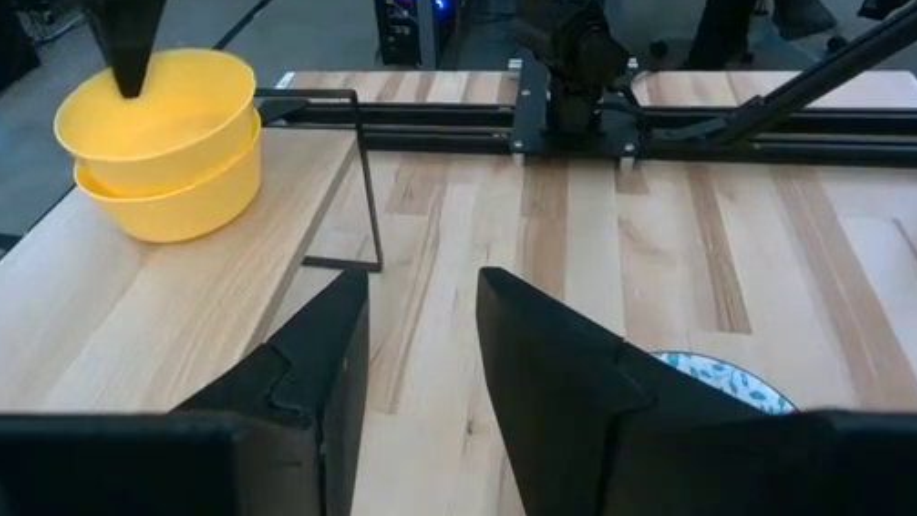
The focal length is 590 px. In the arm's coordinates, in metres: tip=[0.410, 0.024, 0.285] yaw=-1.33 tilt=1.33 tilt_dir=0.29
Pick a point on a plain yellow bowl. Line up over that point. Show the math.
Plain yellow bowl: at (181, 115)
Spot straight below the gripper: below the image
Offset right in the image ≈ -0.158 m
Offset up in the image ≈ 0.278 m
Image right, in the arm's axes = (cos(yaw), sin(yaw)) = (cos(-1.33), sin(-1.33)) = (0.238, -0.971)
Image up, in the arm's axes = (-sin(yaw), cos(yaw)) = (0.971, 0.238)
Move = offset right * image right + offset up * image up = -0.158 * (0.238, -0.971) + 0.278 * (0.971, 0.238) = (0.232, 0.220) m
Goal = tip + move = (0.410, 0.024) + (0.232, 0.220) = (0.642, 0.244) m
Distance to move = sqrt(0.232^2 + 0.220^2) = 0.320 m
Lined up to begin with (within 0.02 m)? 0.320 >= 0.02, so no
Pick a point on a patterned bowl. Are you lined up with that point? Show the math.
Patterned bowl: at (717, 369)
Spot straight below the gripper: below the image
Offset right in the image ≈ 0.154 m
Offset up in the image ≈ 0.155 m
Image right, in the arm's axes = (cos(yaw), sin(yaw)) = (cos(-1.33), sin(-1.33)) = (0.238, -0.971)
Image up, in the arm's axes = (-sin(yaw), cos(yaw)) = (0.971, 0.238)
Move = offset right * image right + offset up * image up = 0.154 * (0.238, -0.971) + 0.155 * (0.971, 0.238) = (0.187, -0.113) m
Goal = tip + move = (0.410, 0.024) + (0.187, -0.113) = (0.597, -0.089) m
Distance to move = sqrt(0.187^2 + (-0.113)^2) = 0.218 m
Lined up (within 0.02 m)? 0.218 >= 0.02, so no
